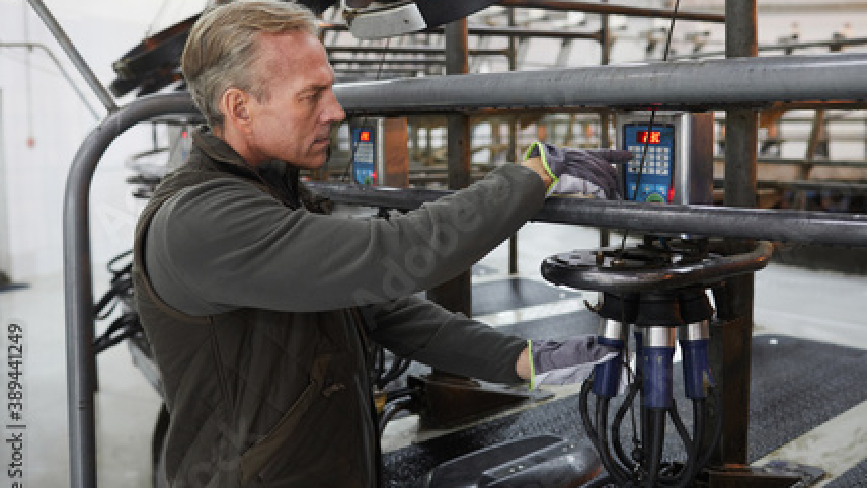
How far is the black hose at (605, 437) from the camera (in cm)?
123.1
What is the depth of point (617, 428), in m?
1.24
